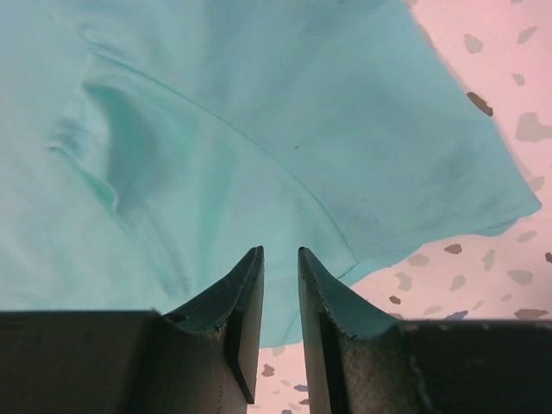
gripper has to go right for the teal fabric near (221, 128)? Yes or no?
no
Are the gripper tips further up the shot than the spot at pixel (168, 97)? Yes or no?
No.
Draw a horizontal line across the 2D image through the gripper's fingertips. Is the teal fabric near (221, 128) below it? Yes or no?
No.
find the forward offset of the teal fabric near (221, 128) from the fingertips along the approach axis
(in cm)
I'd say 7.3 cm.
